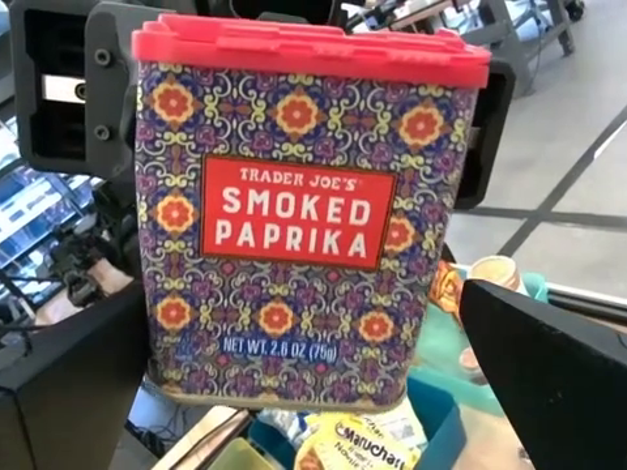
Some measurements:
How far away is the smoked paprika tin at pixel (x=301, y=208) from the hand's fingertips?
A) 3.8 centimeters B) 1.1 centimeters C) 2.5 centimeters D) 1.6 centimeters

A

